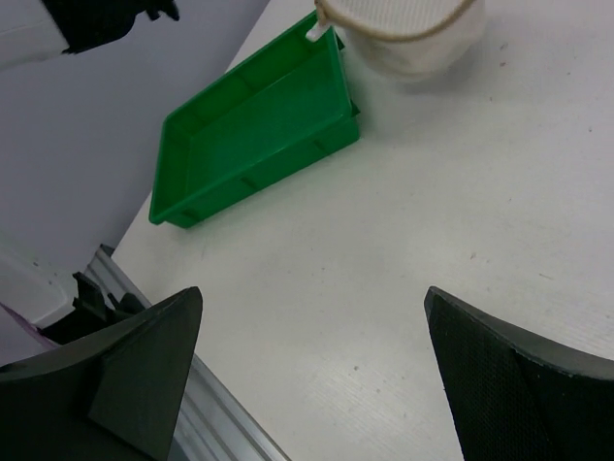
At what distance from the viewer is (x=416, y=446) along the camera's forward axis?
32.2 cm

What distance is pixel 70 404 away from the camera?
71mm

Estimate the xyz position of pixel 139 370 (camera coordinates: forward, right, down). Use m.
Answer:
(0.098, -0.043, 0.036)

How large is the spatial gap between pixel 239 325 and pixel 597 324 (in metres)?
0.382

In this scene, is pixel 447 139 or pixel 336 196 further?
pixel 336 196

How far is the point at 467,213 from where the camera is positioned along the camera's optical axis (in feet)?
1.251

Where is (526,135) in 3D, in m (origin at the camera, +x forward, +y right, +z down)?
(0.378, 0.221, -0.096)

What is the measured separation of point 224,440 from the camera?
435 millimetres

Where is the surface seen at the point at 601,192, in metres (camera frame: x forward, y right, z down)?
(0.319, 0.253, -0.033)

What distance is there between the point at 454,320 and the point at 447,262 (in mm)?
270

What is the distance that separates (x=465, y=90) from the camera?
442 mm

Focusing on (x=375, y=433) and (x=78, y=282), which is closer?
(x=375, y=433)

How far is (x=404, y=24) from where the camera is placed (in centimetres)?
32.9

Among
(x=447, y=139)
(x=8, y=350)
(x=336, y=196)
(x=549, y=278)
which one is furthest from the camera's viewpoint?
(x=8, y=350)

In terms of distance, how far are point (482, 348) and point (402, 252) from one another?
1.026 ft

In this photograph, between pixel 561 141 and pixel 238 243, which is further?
pixel 238 243

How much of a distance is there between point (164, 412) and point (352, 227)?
36.0 cm

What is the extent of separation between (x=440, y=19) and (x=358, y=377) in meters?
0.337

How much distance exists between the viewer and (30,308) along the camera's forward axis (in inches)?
17.50

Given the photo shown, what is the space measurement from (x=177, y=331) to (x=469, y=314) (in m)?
0.091

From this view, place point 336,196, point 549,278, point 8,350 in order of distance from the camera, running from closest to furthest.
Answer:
point 549,278, point 336,196, point 8,350

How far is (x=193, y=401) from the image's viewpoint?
486 millimetres

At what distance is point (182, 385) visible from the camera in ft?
0.419
